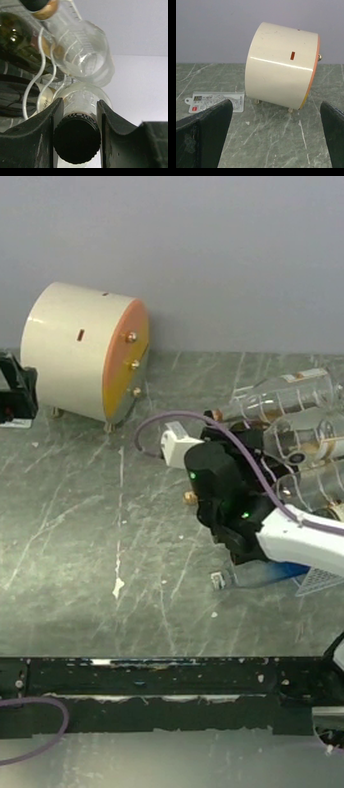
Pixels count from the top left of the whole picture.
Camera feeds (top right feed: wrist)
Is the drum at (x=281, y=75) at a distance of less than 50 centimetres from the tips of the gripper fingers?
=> yes
